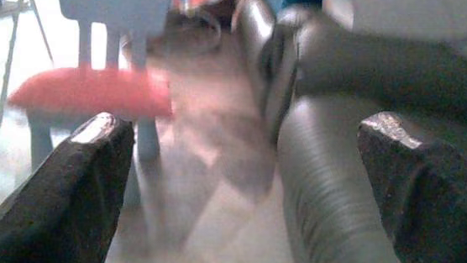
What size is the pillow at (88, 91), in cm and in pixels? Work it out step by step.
True size ≈ 40.3 cm
Opposite edges: (18, 88), (169, 96)
Apparent size = √((169 - 18)² + (96 - 88)²) = 151 px
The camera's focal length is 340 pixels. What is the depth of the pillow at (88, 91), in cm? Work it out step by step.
Distance from the camera = focal length × true size / apparent size = 340 × 40.3 / 151 = 90.7 cm
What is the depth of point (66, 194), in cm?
6.2
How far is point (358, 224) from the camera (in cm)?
53.8
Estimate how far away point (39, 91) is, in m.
0.90
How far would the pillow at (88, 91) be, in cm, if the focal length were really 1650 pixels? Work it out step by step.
Distance from the camera = focal length × true size / apparent size = 1650 × 40.3 / 151 = 440.4 cm
